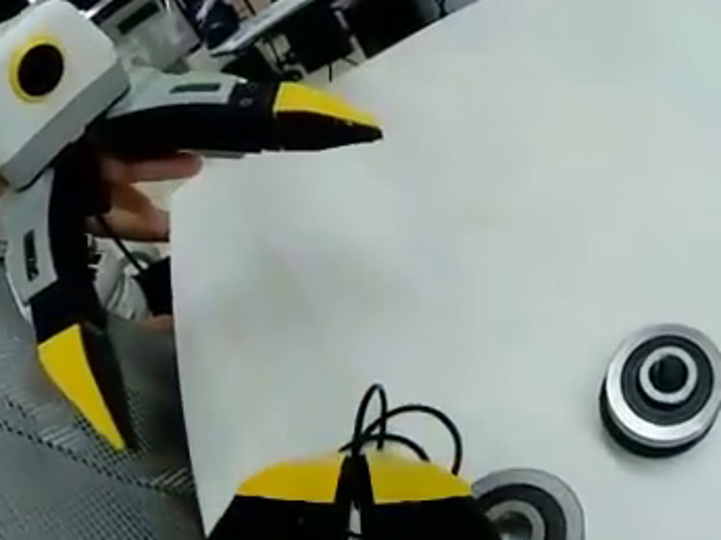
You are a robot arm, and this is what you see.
Would the spot at pixel (x=576, y=505) be farther from the viewpoint than the spot at pixel (x=219, y=142)? Write 1 for yes and 0 for no.

0

I need to know: is the spot at pixel (x=251, y=370) over 56 cm from the camera? Write 1 for yes and 0 for no.

0

Camera distance of the spot at pixel (x=661, y=309) in cm? Tell me briefly.

The depth is 14.1 cm.

